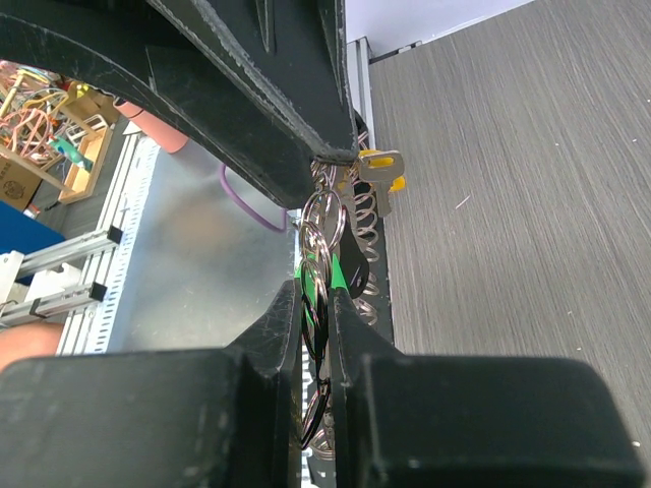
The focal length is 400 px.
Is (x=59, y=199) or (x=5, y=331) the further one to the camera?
(x=59, y=199)

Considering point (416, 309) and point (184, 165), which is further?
point (184, 165)

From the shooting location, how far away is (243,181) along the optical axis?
2.197 feet

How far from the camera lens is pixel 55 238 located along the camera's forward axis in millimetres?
2162

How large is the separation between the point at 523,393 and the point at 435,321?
16.32 inches

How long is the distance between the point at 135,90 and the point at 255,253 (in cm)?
45.2

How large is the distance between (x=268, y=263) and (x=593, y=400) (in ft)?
1.77

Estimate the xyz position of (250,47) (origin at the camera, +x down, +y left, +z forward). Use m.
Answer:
(-0.053, 0.020, 0.106)

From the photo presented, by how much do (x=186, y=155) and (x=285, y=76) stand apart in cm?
73.1

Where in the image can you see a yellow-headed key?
[378,168]

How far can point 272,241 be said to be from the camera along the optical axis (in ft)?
1.90

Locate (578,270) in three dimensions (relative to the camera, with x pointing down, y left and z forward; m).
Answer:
(0.027, -0.249, 0.390)

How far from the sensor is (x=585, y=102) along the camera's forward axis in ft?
1.54

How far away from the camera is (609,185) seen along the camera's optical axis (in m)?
0.41

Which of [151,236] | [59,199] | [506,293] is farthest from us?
[59,199]

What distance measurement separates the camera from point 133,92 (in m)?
0.14

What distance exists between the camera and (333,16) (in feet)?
0.39

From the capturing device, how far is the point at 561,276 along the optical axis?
0.40 metres
